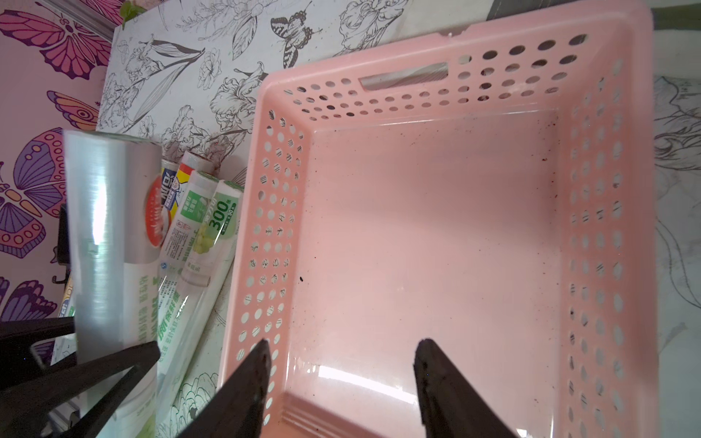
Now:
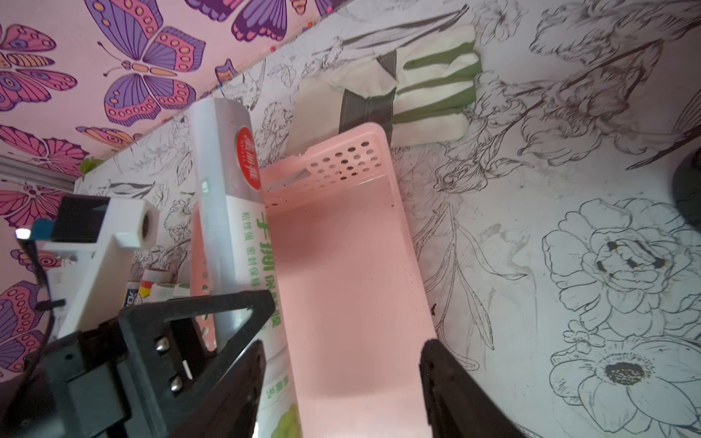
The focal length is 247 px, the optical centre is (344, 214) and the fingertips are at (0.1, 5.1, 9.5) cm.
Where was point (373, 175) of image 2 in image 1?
[530, 105]
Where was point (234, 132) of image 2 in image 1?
out of view
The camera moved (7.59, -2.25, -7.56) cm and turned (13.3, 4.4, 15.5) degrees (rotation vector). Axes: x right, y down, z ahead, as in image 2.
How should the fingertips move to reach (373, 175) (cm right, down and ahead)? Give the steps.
In image 1: (530, 105)
Lens distortion: small
Without the rotation = (530, 105) rotated by (-13.3, -4.4, -15.5) degrees = (464, 134)
Shift in x = 464 − 373 = 91 px
Pixels from centre = 464 − 344 = 120 px
Depth = (focal length × move right − pixels from centre × move ahead) / shift = (247 × 7.59 − 120 × (-7.56)) / 91 = (1874.73 − (-907.2)) / 91 = 2781.93 / 91 = 30.6 cm
Right of the camera ≈ 3.7 cm
Down from the camera ≈ -4.6 cm
Offset = (right, down, depth) − fingertips = (3.7, -4.6, 30.6) − (0.1, 5.1, 9.5) = (3.6, -9.7, 21.1) cm
Is that point where the fingertips would close? no
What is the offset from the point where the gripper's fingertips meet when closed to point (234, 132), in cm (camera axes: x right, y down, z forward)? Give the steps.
In image 1: out of view, so can't triangulate
Estimated depth ≈ 18.5 cm
Right of the camera ≈ -8.2 cm
Down from the camera ≈ -5.7 cm
Offset = (right, down, depth) − fingertips = (-8.2, -5.7, 18.5) − (0.1, 5.1, 9.5) = (-8.3, -10.8, 9.0) cm
Is that point where the fingertips would close? no
